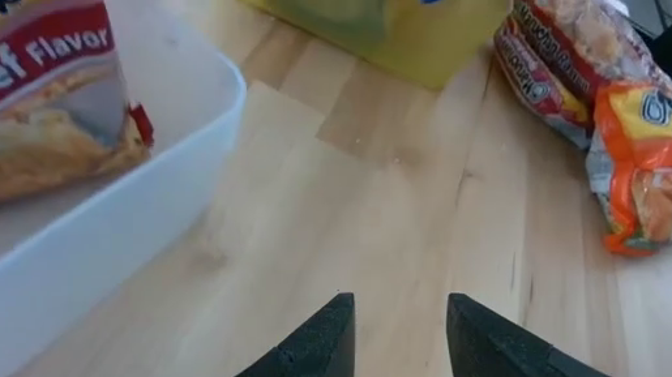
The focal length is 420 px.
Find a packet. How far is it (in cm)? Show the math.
Position in the image: (663, 128)
Opposite edges: (641, 254), (668, 92)
Size in pixels = sqrt((668 - 641)**2 + (254 - 92)**2) = 164 px
Actual size ~ 10.1 cm
Distance from the camera = focal length * actual size / size in pixels = 420 * 10.1 / 164 = 25.9 cm
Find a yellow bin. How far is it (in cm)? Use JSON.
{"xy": [419, 35], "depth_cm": 25.6}
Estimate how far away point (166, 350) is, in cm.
15.0
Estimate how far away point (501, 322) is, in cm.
8.6
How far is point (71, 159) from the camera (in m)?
0.150
